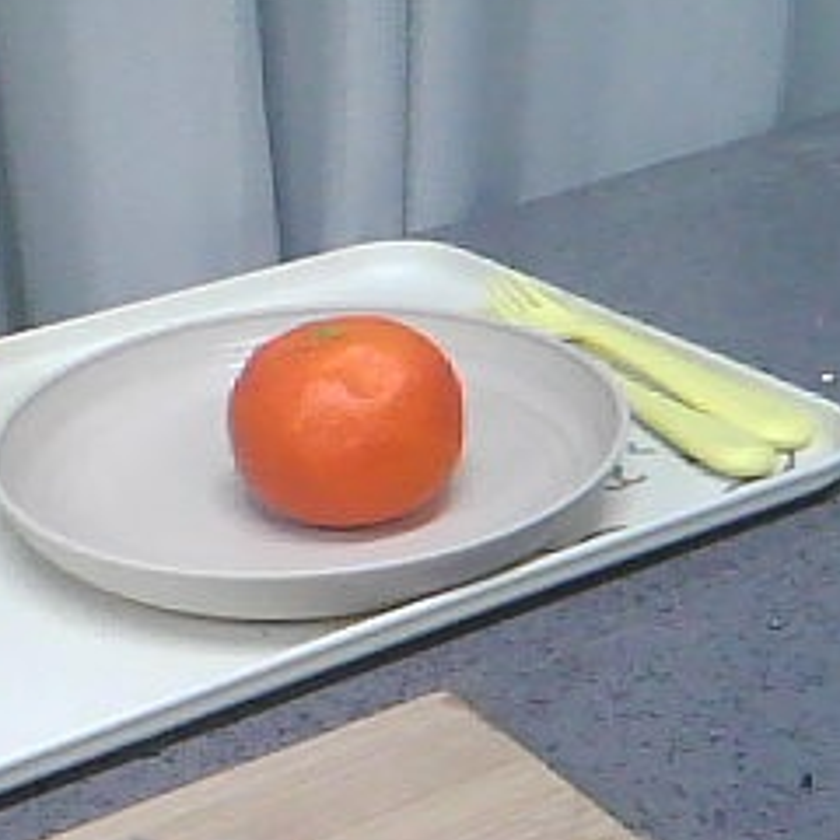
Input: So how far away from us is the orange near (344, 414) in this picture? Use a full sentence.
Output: The depth of the orange near (344, 414) is 0.49 metres.
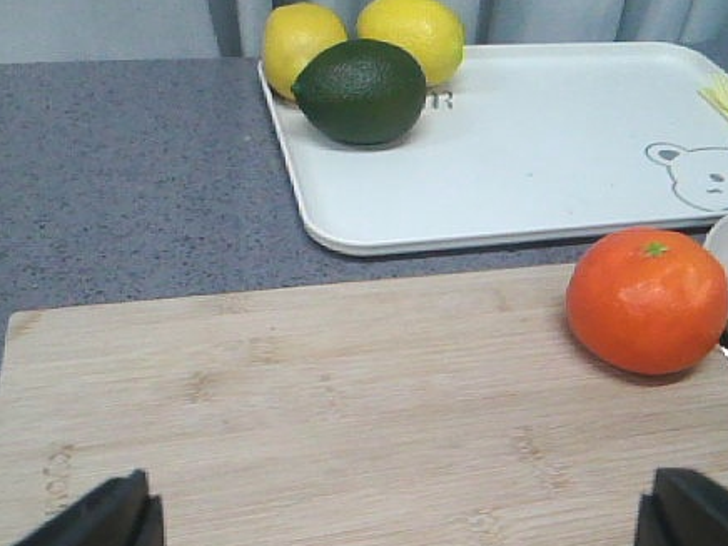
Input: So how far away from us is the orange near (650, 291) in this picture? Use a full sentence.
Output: The depth of the orange near (650, 291) is 0.35 metres.
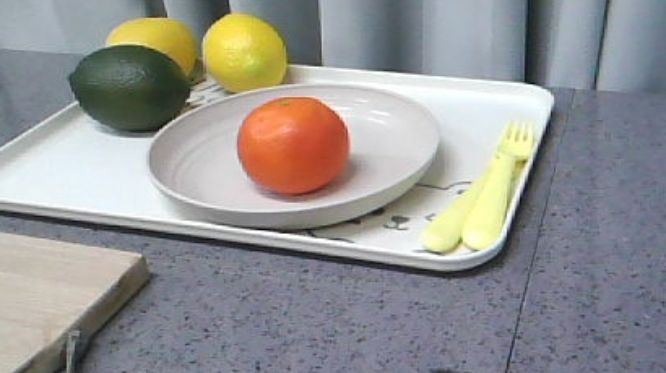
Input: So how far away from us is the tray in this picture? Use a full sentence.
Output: The depth of the tray is 0.58 metres.
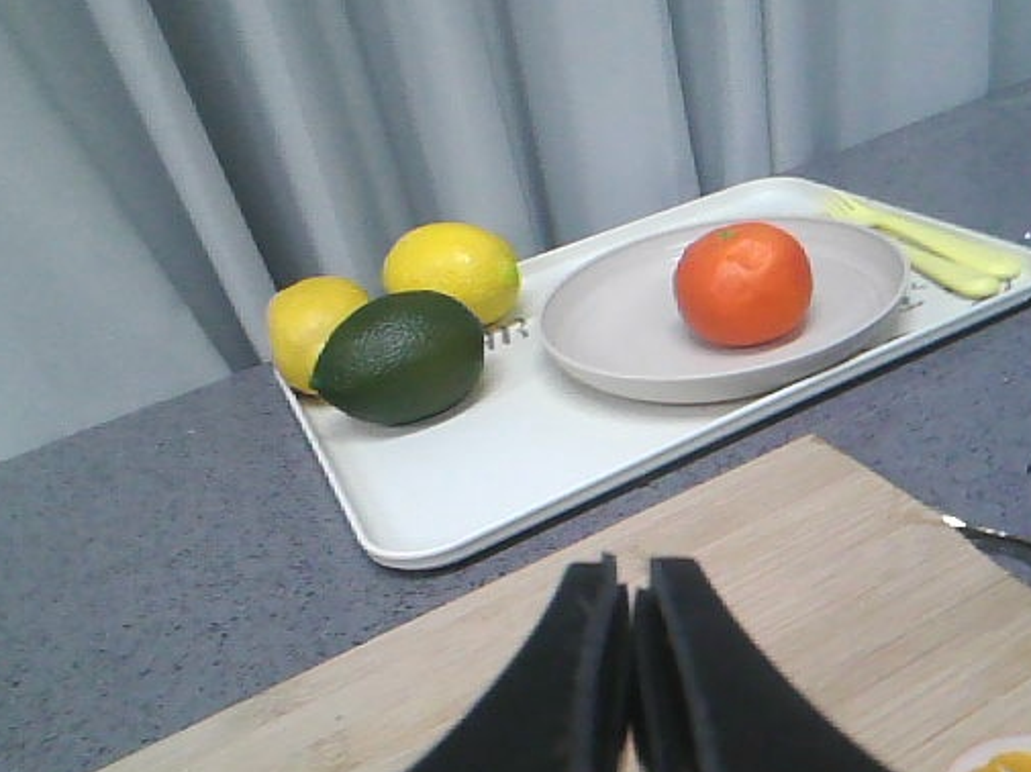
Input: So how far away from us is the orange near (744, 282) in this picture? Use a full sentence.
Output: The depth of the orange near (744, 282) is 0.48 metres.
